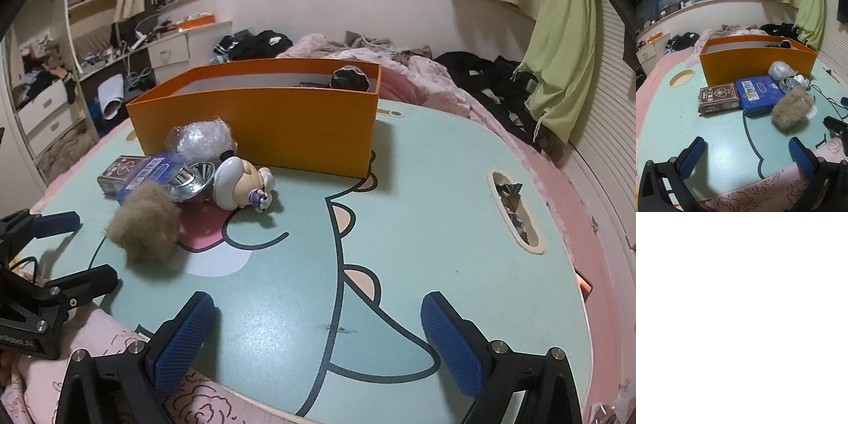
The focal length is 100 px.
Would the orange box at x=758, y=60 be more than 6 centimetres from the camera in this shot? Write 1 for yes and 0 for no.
1
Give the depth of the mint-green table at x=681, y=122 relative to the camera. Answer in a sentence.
The mint-green table at x=681, y=122 has a depth from the camera of 13.0 centimetres.
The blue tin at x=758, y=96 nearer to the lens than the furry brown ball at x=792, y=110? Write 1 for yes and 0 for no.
0
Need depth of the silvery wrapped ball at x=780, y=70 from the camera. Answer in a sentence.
The photo places the silvery wrapped ball at x=780, y=70 at a depth of 13.3 centimetres.
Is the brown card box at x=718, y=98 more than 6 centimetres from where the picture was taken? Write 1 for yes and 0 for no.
1
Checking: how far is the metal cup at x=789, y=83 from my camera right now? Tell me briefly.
The depth of the metal cup at x=789, y=83 is 13.1 centimetres.
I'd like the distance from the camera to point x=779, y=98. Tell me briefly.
Along the camera's viewing axis, point x=779, y=98 is 12.7 centimetres out.
